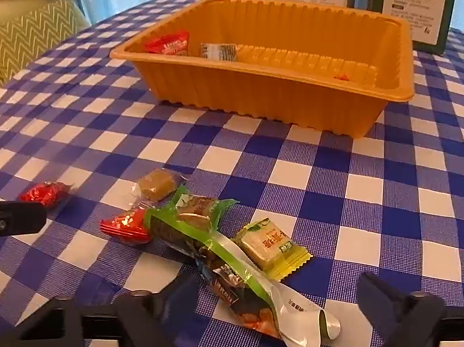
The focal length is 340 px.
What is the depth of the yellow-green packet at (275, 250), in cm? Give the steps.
Actual span ≈ 3.9 cm
Opposite edges: (249, 224), (294, 270)
Apparent span = √((294 - 249)² + (270 - 224)²) = 64 px
Distance = focal length × actual span / apparent span = 340 × 3.9 / 64 = 20.7 cm
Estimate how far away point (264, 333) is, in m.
0.167
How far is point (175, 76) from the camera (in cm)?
29.2
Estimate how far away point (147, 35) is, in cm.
31.4
